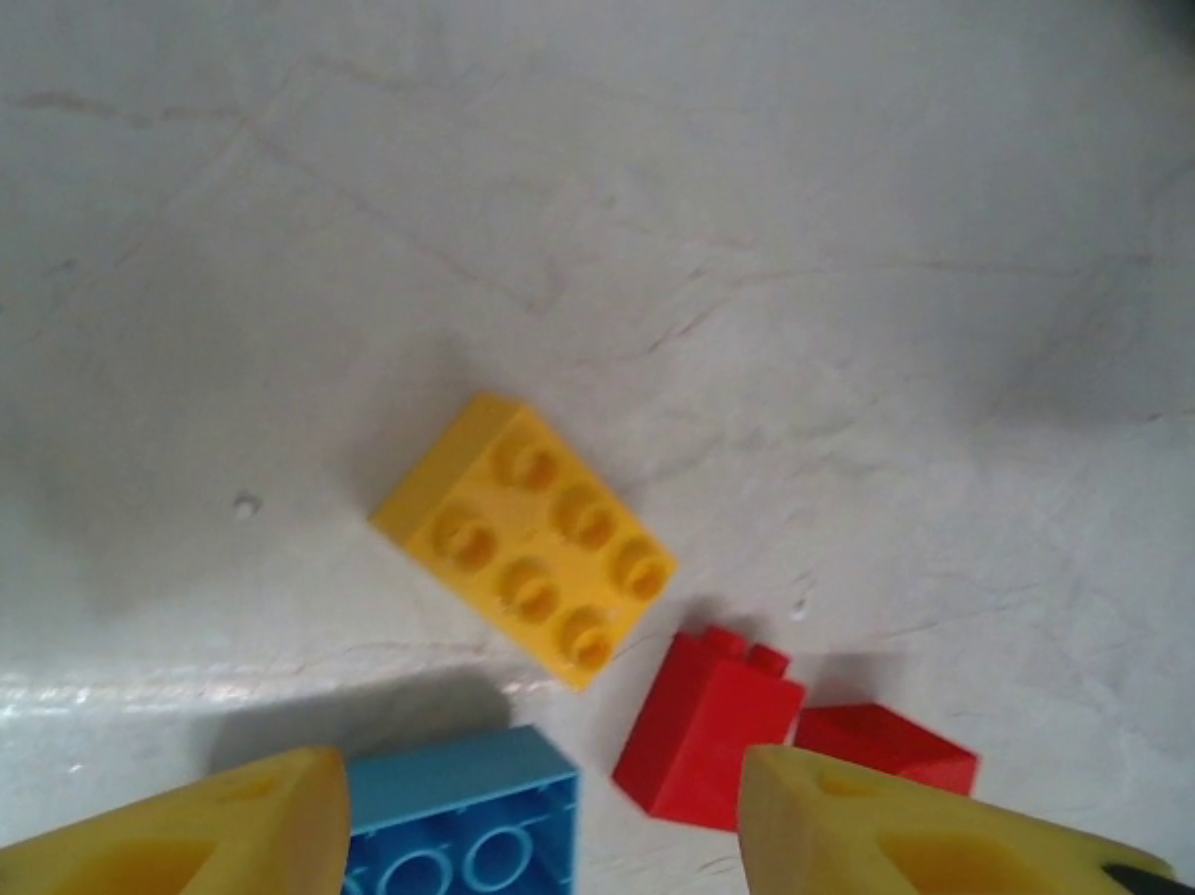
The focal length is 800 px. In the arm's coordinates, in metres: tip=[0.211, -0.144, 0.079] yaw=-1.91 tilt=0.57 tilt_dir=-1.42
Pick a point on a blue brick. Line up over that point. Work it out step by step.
Blue brick: pixel (462, 825)
Spot straight below the gripper: (368, 622)
Error right in the picture ≈ 0.009 m
Error up in the picture ≈ -0.034 m
Picture right, in the arm's axes = (cos(yaw), sin(yaw)) = (cos(-1.91), sin(-1.91)) = (-0.333, -0.943)
Picture up, in the arm's axes = (-sin(yaw), cos(yaw)) = (0.943, -0.333)
Move = error right × picture right + error up × picture up = 0.009 × (-0.333, -0.943) + (-0.034) × (0.943, -0.333) = (-0.035, 0.003) m
Target = tip + move = (0.211, -0.144) + (-0.035, 0.003) = (0.176, -0.141) m
Length of the move = √((-0.035)² + 0.003²) = 0.035 m
Lined up to begin with (within 0.02 m)? 0.035 ≥ 0.02, so no
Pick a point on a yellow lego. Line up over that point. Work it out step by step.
Yellow lego: pixel (503, 515)
Spot straight below the gripper: (368, 622)
Error right in the picture ≈ 0.018 m
Error up in the picture ≈ 0.022 m
Picture right, in the arm's axes = (cos(yaw), sin(yaw)) = (cos(-1.91), sin(-1.91)) = (-0.333, -0.943)
Picture up, in the arm's axes = (-sin(yaw), cos(yaw)) = (0.943, -0.333)
Move = error right × picture right + error up × picture up = 0.018 × (-0.333, -0.943) + 0.022 × (0.943, -0.333) = (0.015, -0.024) m
Target = tip + move = (0.211, -0.144) + (0.015, -0.024) = (0.226, -0.168) m
Length of the move = √(0.015² + (-0.024)²) = 0.028 m
Lined up to begin with (within 0.02 m)? 0.028 ≥ 0.02, so no
